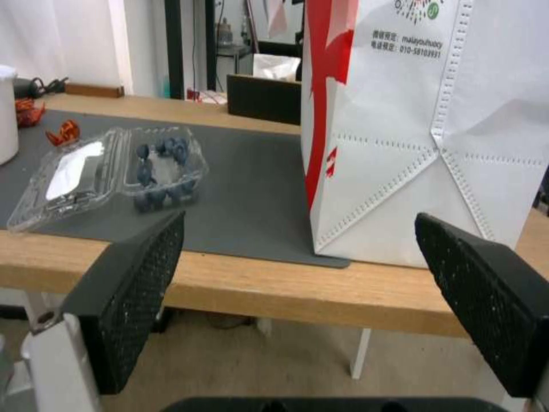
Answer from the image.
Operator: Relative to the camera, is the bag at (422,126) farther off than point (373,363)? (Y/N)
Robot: N
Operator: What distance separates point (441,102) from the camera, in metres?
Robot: Point (441,102) sits about 0.230 m away.
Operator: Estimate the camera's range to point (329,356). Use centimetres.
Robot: The camera is 112.6 cm from point (329,356).
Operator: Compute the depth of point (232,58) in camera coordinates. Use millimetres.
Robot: Depth: 1792 mm.
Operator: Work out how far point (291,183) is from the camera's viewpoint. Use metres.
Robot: 0.423 m or so.
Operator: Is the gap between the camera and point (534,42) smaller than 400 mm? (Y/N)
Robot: Y
